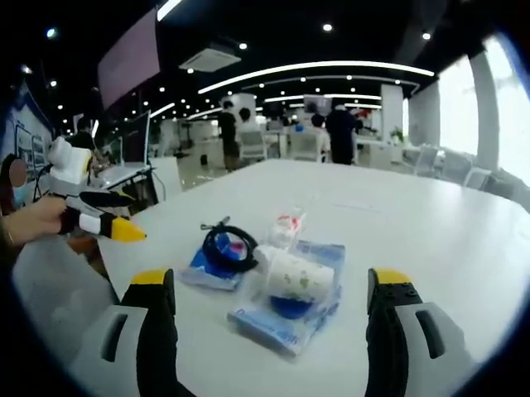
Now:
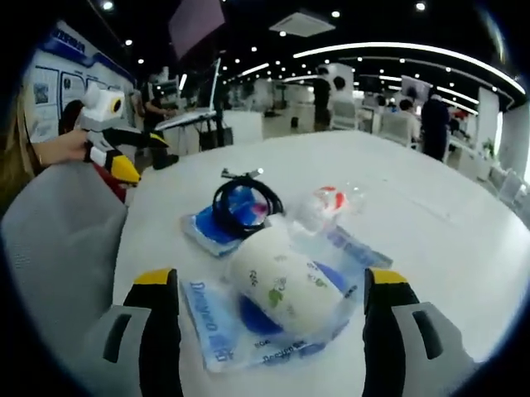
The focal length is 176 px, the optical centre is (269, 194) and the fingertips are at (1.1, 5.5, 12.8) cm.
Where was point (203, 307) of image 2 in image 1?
[255, 321]
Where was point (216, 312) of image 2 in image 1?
[265, 320]
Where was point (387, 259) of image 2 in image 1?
[340, 246]
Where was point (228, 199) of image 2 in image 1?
[216, 246]
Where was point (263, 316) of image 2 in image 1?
[296, 302]
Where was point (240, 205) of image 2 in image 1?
[224, 248]
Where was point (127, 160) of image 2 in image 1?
[126, 221]
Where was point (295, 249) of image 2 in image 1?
[296, 257]
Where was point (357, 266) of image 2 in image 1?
[325, 257]
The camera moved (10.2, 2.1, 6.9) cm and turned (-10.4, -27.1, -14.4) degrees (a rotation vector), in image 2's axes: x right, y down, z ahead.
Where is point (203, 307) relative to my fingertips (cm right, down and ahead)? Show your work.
Match in image 1: (255, 321)
Lens distortion: large, but it has little effect on this depth
Corrected for the turn = (255, 321) rotated by (10.4, 27.1, 14.4) degrees = (312, 284)
Shift in x = 312 − 203 = 109 px
Pixels from centre = 312 − 269 = 43 px
Depth = (focal length × move right − pixels from centre × move ahead) ÷ shift = (176 × 10.2 − 43 × 6.9) ÷ 109 = (1795.2 − 296.7) ÷ 109 = 1498.5 ÷ 109 = 13.7 cm
Right of the camera ≈ -6.5 cm
Down from the camera ≈ 11.0 cm
Offset = (right, down, depth) − fingertips = (-6.5, 11.0, 13.7) − (1.1, 5.5, 12.8) = (-7.6, 5.5, 0.9) cm
Is that point where the fingertips would close? no
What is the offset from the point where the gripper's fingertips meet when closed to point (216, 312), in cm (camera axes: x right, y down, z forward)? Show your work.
Match in image 1: (265, 320)
Lens distortion: large, but it has little effect on this depth
Corrected for the turn = (265, 320) rotated by (10.4, 27.1, 14.4) degrees = (321, 288)
Shift in x = 321 − 216 = 105 px
Pixels from centre = 321 − 269 = 52 px
Depth = (focal length × move right − pixels from centre × move ahead) ÷ shift = (176 × 10.2 − 52 × 6.9) ÷ 105 = (1795.2 − 358.8) ÷ 105 = 1436.4 ÷ 105 = 13.7 cm
Right of the camera ≈ -5.1 cm
Down from the camera ≈ 11.4 cm
Offset = (right, down, depth) − fingertips = (-5.1, 11.4, 13.7) − (1.1, 5.5, 12.8) = (-6.2, 5.9, 0.9) cm
Is that point where the fingertips would close? no
